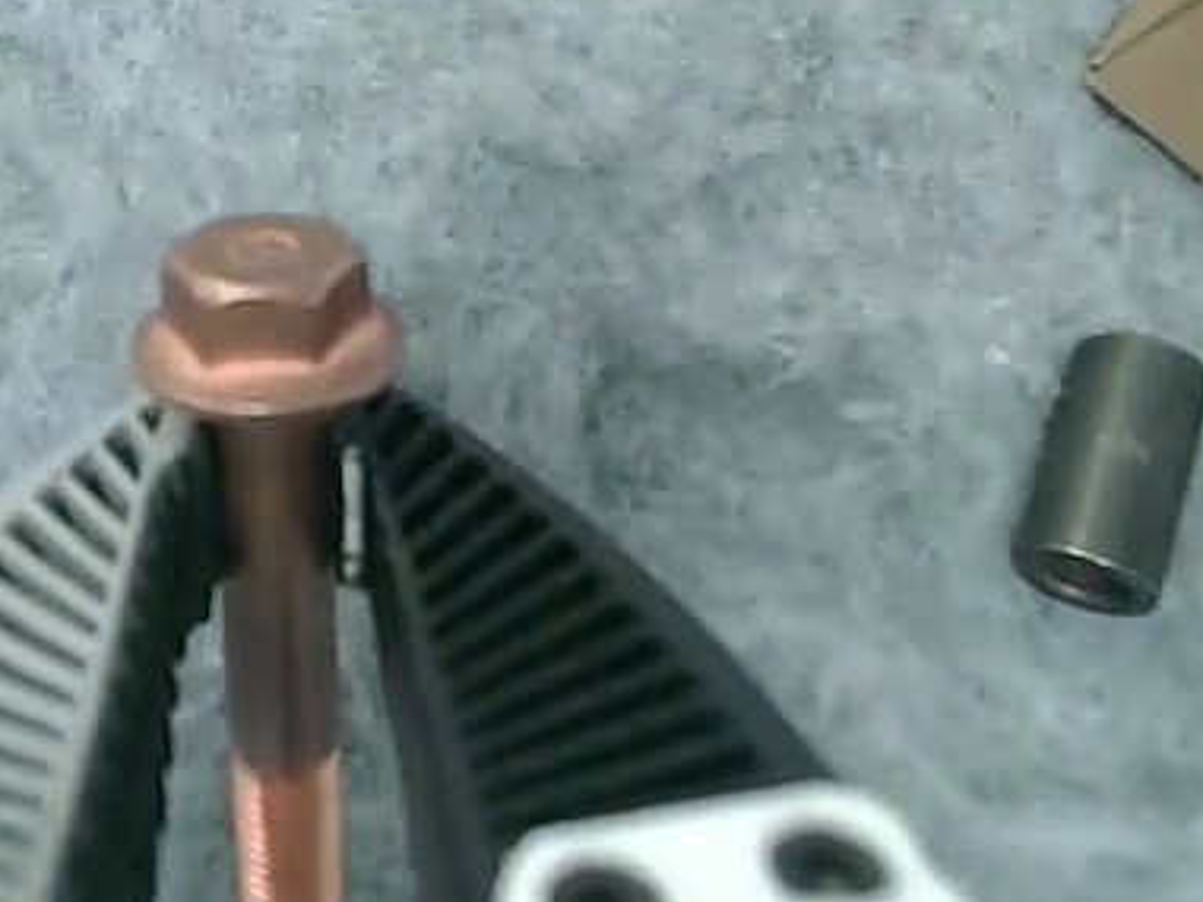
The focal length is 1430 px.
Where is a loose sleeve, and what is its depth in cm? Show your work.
Position in the image: (1109, 469)
Endpoints: (1074, 606), (1152, 339)
Span in the image = √((1152 - 1074)² + (606 - 339)²) = 278 px
Real span ≈ 3.9 cm
Distance = focal length · real span / span in the image = 1430 · 3.9 / 278 = 20.1 cm
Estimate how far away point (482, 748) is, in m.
0.09
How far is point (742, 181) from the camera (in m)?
0.21
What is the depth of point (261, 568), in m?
0.12
